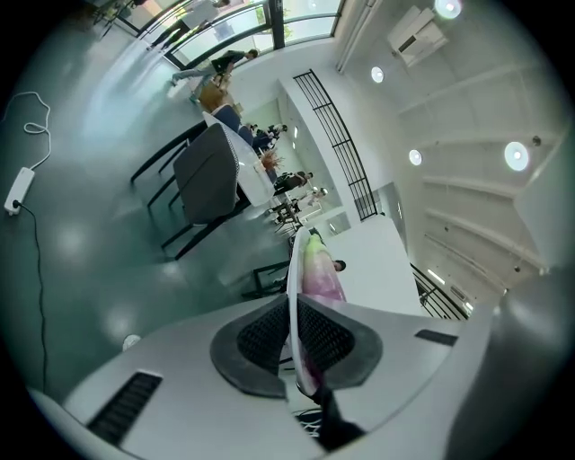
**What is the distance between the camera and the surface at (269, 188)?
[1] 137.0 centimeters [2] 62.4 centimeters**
[1] 137.0 centimeters

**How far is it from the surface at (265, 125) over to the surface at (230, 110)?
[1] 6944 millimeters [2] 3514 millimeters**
[1] 6944 millimeters

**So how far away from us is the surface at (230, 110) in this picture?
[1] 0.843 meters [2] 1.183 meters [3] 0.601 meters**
[1] 0.843 meters

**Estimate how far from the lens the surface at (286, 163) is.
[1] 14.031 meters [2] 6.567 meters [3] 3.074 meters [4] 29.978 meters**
[2] 6.567 meters

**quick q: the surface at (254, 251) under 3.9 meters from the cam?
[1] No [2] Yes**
[2] Yes

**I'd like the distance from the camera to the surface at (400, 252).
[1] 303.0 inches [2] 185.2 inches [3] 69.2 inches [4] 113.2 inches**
[4] 113.2 inches

